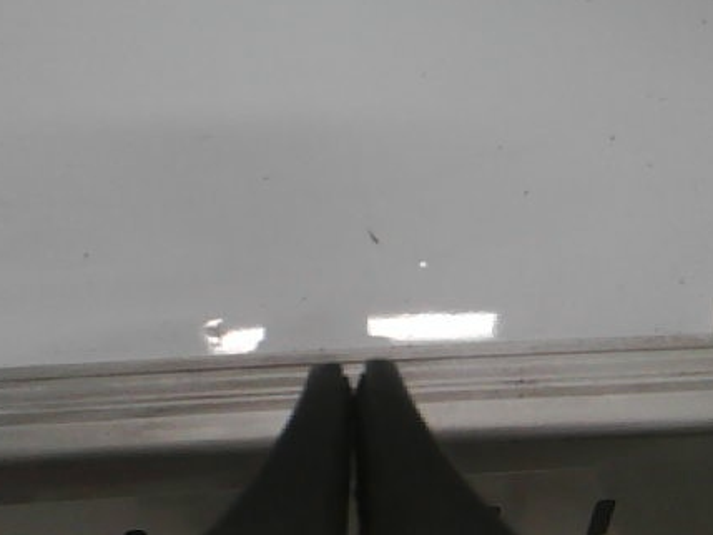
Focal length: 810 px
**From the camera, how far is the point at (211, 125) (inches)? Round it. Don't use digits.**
Seven inches

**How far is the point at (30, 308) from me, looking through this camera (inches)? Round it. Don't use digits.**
Seven inches

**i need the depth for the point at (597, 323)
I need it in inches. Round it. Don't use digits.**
Seven inches

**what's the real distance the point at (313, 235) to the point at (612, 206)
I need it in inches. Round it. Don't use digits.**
Three inches

